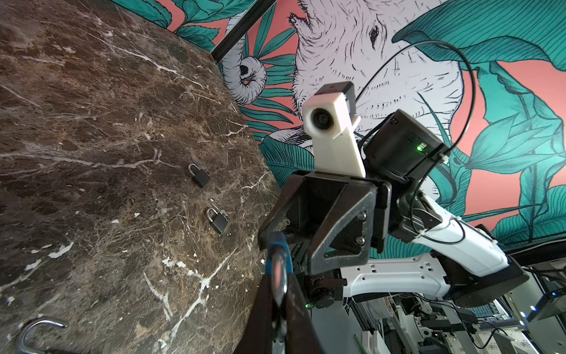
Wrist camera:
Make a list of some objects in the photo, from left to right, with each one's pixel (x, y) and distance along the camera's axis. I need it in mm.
- black padlock: [201, 177]; 421 mm
- black padlock: [219, 220]; 408 mm

